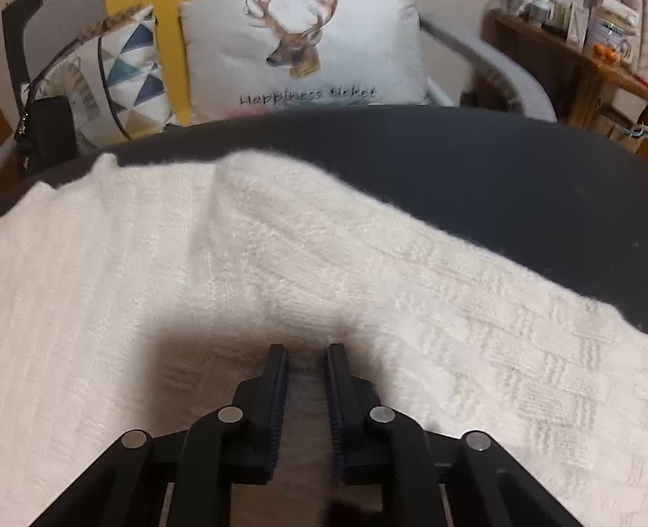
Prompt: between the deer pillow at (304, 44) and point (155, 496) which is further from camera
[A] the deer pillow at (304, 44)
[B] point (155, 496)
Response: A

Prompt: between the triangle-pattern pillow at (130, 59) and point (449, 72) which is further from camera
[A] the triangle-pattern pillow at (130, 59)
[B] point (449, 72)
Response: B

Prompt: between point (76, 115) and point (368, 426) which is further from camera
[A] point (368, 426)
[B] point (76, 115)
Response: B

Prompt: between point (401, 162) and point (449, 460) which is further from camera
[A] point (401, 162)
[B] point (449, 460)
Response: A

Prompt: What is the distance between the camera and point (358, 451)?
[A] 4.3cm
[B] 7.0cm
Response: B

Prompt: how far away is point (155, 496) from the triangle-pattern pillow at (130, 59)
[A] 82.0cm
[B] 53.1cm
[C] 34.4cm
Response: A

